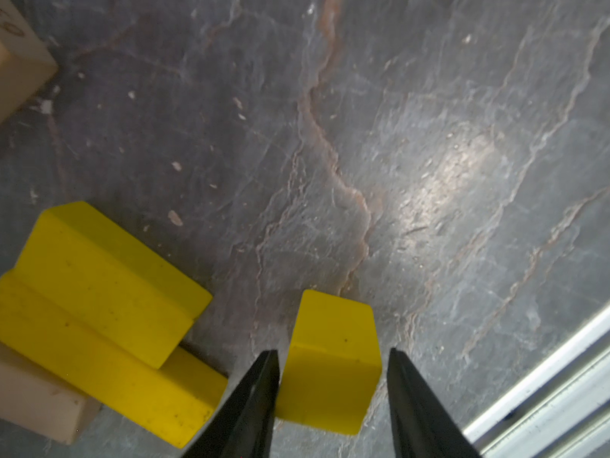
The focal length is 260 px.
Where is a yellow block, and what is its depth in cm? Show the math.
Pixel: (331, 374)
Edges: (289, 352), (379, 375)
Size in the image = √((379 - 289)² + (375 - 352)²) = 93 px
Real size ≈ 2.9 cm
Distance = focal length × real size / size in the image = 260 × 2.9 / 93 = 8.1 cm
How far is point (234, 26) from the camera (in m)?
0.08
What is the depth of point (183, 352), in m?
0.11
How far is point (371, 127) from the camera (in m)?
0.09
